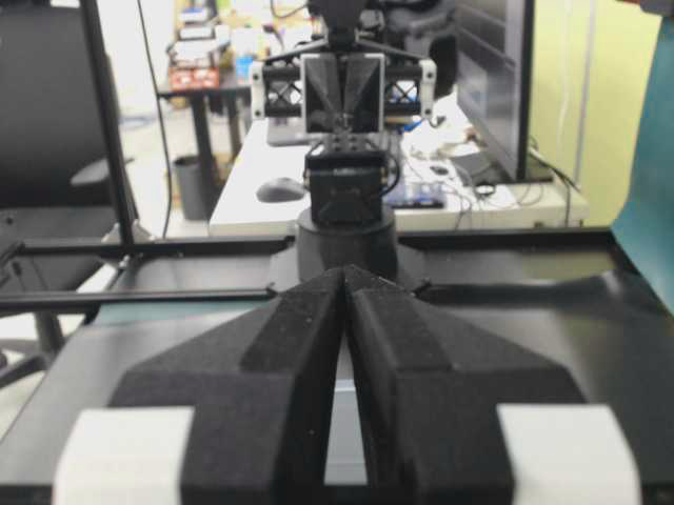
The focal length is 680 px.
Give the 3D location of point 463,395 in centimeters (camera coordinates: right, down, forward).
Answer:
(1.5, 1.5, 8.0)

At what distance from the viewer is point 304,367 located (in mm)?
92

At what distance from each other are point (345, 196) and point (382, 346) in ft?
2.054

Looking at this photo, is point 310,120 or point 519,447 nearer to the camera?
point 519,447

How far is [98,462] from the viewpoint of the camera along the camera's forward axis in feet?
0.227

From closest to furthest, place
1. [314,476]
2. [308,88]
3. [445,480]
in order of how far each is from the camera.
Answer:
[445,480], [314,476], [308,88]

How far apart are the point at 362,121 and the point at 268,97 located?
87 mm

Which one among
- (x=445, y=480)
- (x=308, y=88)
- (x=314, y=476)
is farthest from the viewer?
(x=308, y=88)

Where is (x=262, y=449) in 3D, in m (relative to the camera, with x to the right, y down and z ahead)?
(-0.008, 0.021, 0.076)

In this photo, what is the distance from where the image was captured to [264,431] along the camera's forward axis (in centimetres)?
7.8

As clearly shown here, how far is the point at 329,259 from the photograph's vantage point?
29.14 inches

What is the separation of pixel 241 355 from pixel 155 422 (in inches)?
0.67

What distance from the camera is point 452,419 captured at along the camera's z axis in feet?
0.256

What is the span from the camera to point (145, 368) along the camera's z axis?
86mm

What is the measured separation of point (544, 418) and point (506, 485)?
1.1 cm

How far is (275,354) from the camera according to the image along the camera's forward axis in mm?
94

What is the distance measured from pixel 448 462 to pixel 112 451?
34 mm

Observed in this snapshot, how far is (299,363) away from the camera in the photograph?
0.090 m

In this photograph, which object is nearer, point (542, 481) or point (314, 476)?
point (542, 481)

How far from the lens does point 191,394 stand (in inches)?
3.15

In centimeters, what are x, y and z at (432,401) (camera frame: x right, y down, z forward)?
(1.1, 1.6, 7.9)

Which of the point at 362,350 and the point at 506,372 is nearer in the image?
the point at 506,372

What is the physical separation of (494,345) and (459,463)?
1.05 inches
